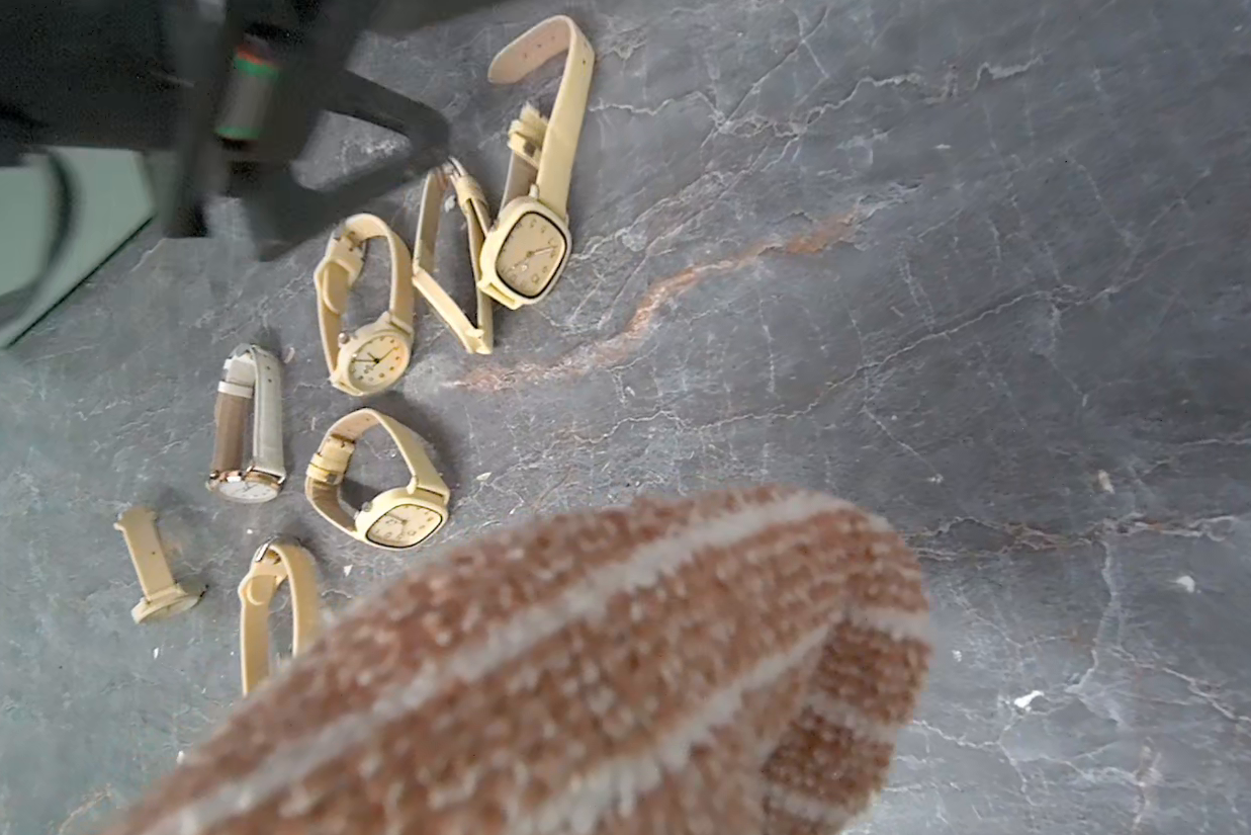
<question>If a scanner read this picture from top to bottom, which of the watch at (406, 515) or the dial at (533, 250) would get scanned last?</question>
<answer>The watch</answer>
<question>Trimming the image upward from its lower edge, which of the watch or the dial is the last to be trimmed off?</question>
<answer>The dial</answer>
<question>If a crop mistakenly cut the watch out of the photo, which half was kept, left or right?</question>
<answer>Right</answer>
